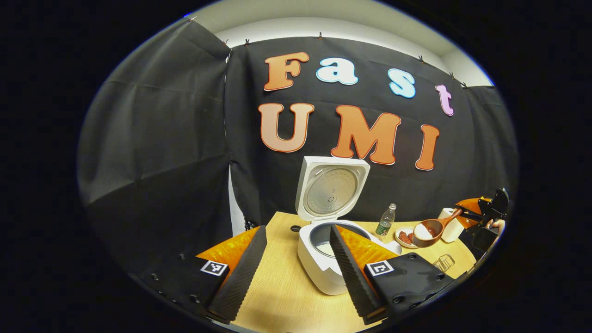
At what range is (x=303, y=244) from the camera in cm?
38.9

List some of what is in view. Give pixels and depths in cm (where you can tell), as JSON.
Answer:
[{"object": "light wooden table", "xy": [281, 296]}, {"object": "brown wooden spoon", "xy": [432, 229]}, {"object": "white rice cooker", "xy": [318, 264], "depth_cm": 29.3}, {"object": "clear plastic bottle", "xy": [385, 220]}]

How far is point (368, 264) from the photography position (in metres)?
0.065

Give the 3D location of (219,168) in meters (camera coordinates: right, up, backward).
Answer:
(-0.469, 0.008, -0.819)

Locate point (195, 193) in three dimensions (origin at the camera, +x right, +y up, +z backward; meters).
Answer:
(-0.507, -0.136, -0.608)

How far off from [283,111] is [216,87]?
0.479 meters

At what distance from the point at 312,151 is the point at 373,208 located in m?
0.538

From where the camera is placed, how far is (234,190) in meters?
0.962

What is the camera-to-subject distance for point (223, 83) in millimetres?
742

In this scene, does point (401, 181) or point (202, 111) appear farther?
point (401, 181)

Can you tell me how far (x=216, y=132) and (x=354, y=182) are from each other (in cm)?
79.0

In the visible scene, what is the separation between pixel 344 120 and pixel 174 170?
2.754 feet

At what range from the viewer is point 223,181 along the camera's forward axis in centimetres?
86.9

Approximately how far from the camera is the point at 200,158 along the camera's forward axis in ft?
2.089

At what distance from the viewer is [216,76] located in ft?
2.123

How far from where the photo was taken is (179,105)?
443 mm

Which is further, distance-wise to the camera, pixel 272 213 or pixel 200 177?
pixel 272 213

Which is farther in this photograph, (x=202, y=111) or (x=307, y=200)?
(x=202, y=111)
